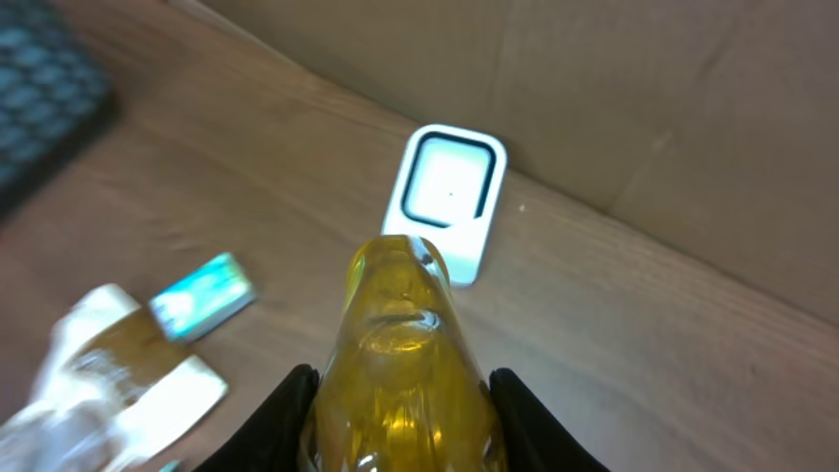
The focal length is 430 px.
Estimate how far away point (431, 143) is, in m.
0.37
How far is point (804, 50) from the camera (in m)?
0.23
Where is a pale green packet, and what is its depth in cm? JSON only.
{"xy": [202, 300], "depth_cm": 37.6}
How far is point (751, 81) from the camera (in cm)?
25.3
